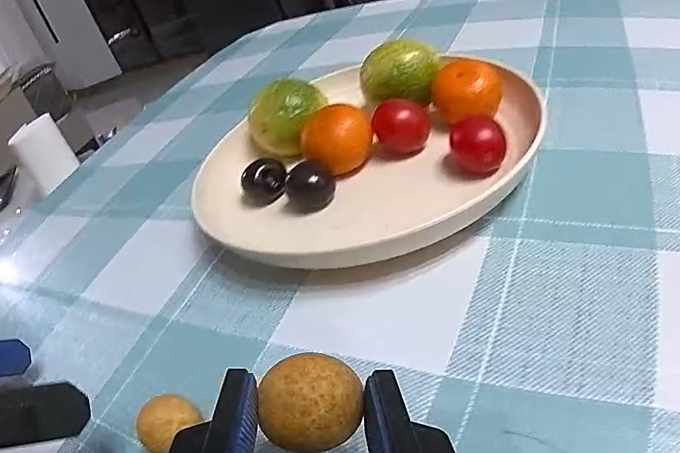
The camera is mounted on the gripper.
If a bug swapped left and right in a detector, which object would it wrongly call the left one, the paper towel roll @ <44, 156> or the orange @ <337, 134>? Return JSON. -> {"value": "the orange"}
If I tell you to grab whichever is farther right in the image, which do you take, the paper towel roll @ <44, 156> or the orange @ <337, 134>? Return JSON. -> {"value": "the orange"}
Applying a synthetic depth-of-field filter focused right near the lens, which would lose less detail, the paper towel roll @ <44, 156> or the orange @ <337, 134>? Return JSON. -> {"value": "the orange"}
If both were identical tools, which would look larger to this wrist camera, the paper towel roll @ <44, 156> or the orange @ <337, 134>? Return JSON. -> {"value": "the orange"}
